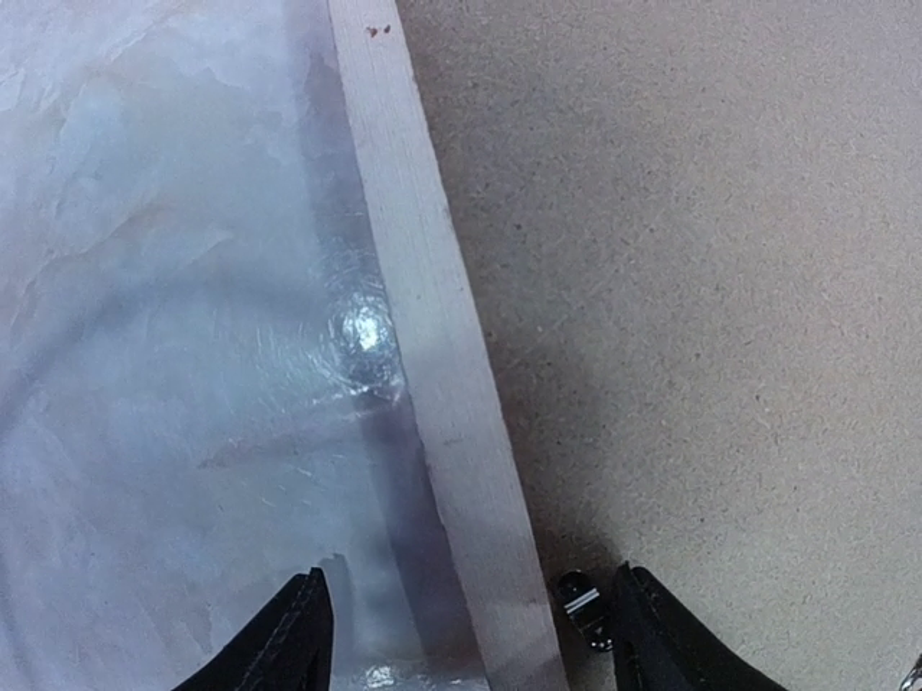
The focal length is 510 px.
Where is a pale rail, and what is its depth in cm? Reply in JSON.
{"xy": [434, 331], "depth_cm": 9.3}
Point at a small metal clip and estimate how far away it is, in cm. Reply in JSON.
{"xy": [579, 602], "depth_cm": 9.6}
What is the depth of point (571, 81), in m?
0.109
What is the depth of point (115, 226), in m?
0.107
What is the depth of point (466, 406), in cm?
9.2
